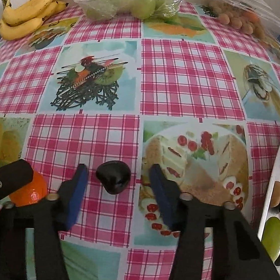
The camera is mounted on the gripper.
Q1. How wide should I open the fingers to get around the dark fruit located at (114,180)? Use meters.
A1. 0.025

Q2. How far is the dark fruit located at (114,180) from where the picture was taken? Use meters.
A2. 0.107

